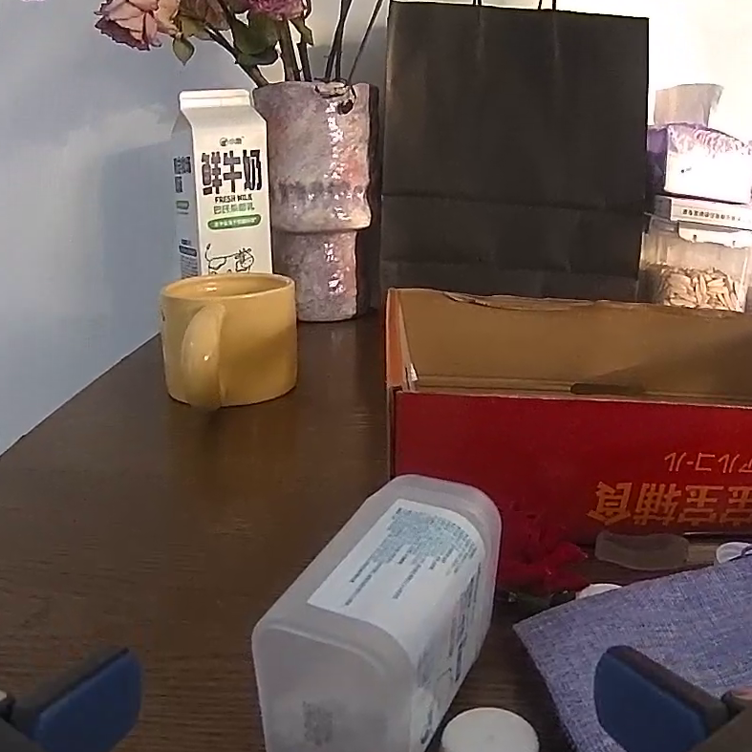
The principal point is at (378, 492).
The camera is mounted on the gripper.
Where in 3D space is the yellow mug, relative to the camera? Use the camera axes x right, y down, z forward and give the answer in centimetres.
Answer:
[-8.7, -9.0, 44.8]
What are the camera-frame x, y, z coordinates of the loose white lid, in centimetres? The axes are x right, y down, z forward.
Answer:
[3.5, 7.8, 19.1]
